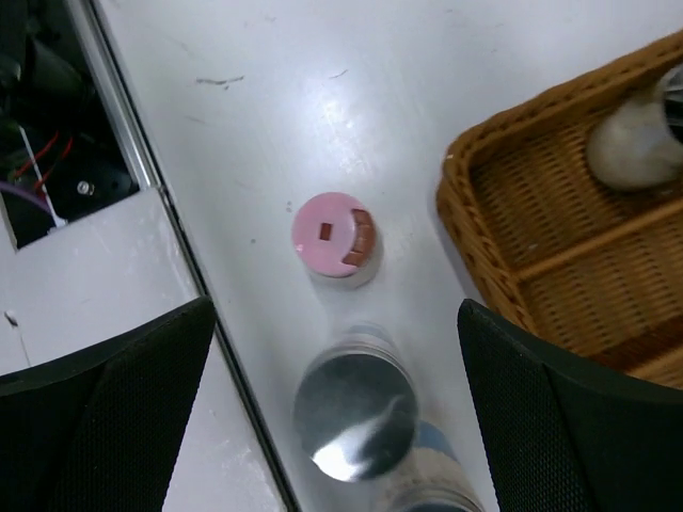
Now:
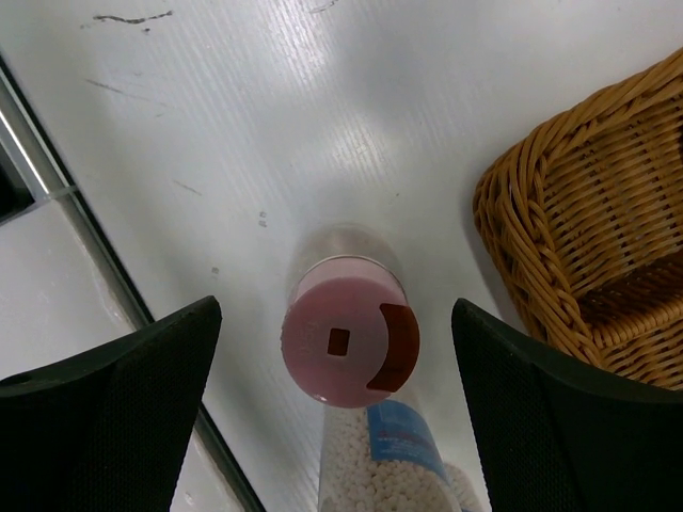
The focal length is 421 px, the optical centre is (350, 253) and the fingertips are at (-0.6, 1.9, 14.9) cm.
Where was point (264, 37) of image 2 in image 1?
[299, 92]
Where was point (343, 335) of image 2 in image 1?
[329, 227]
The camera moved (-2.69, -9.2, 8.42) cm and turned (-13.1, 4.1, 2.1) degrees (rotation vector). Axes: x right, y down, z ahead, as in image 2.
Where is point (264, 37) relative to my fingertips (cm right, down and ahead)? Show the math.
In image 1: (299, 92)
Lens distortion: small
With the camera's turn undone = (299, 92) rotated by (13.1, -4.1, -2.1) degrees = (251, -31)
Disparity in y = -31 − 37 = -68 px
Pixels from centre = -31 − 253 = -284 px
Depth = (focal length × move down − pixels from centre × move ahead) ÷ disparity = (421 × (-9.2) − (-284) × 8.42) ÷ (-68) = (-3873.2 − (-2391.28)) ÷ (-68) = -1481.92 ÷ (-68) = 21.8 cm
Right of the camera ≈ -4.6 cm
Down from the camera ≈ -11.3 cm
Offset = (right, down, depth) − fingertips = (-4.6, -11.3, 21.8) − (-0.6, 1.9, 14.9) = (-4.0, -13.2, 6.9) cm
Would the fingertips close on that exact spot? no
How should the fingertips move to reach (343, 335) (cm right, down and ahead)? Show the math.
In image 1: (329, 227)
Lens distortion: small
With the camera's turn undone = (329, 227) rotated by (13.1, -4.1, -2.1) degrees = (294, 128)
Disparity in y = 128 − 335 = -207 px
Pixels from centre = 128 − 253 = -125 px
Depth = (focal length × move down − pixels from centre × move ahead) ÷ disparity = (421 × (-9.2) − (-125) × 8.42) ÷ (-207) = (-3873.2 − (-1052.5)) ÷ (-207) = -2820.7 ÷ (-207) = 13.6 cm
Right of the camera = (x − centre x) × depth ÷ focal length = (343 − 350) × 13.6 ÷ 421 = -0.2 cm
Down from the camera = (y − centre y) × depth ÷ focal length = (335 − 253) × 13.6 ÷ 421 = 2.6 cm
Offset = (right, down, depth) − fingertips = (-0.2, 2.6, 13.6) − (-0.6, 1.9, 14.9) = (0.4, 0.7, -1.3) cm
Would the fingertips close on that exact spot? yes
